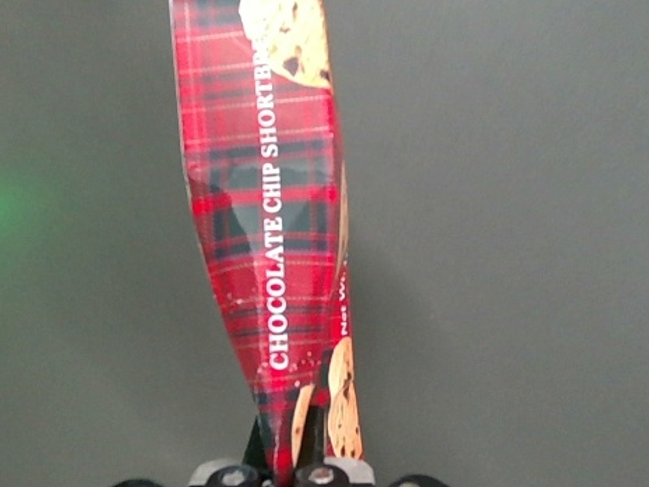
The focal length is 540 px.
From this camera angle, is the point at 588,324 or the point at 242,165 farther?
the point at 588,324

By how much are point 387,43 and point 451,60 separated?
0.131ft

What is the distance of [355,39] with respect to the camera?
0.334 m

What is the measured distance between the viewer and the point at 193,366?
0.372 metres

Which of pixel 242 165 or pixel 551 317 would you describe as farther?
pixel 551 317

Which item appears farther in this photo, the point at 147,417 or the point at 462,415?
the point at 147,417

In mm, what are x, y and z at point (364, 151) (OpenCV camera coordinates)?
(25, -57, 337)

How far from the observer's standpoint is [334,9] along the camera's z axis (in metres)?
0.335

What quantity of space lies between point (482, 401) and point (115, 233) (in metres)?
0.269

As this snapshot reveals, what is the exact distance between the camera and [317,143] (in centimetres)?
12.4

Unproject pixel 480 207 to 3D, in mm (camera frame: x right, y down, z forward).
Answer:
(93, -22, 324)

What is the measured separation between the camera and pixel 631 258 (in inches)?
12.03

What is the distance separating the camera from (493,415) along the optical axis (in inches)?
12.96

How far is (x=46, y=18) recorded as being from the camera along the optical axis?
1.243 ft

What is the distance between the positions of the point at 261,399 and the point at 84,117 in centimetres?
32.3

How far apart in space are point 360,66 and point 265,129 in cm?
23.0

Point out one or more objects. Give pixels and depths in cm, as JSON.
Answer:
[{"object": "red cookie box", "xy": [274, 221], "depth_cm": 12.2}]

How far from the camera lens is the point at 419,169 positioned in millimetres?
330
